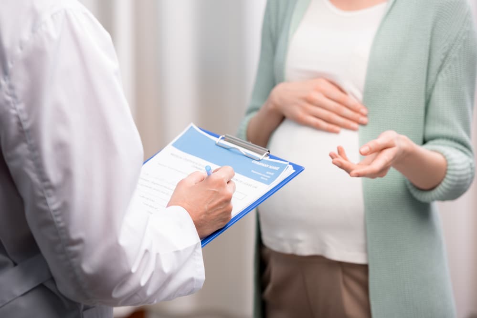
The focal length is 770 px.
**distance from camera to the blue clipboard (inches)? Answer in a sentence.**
It's 43.9 inches away.

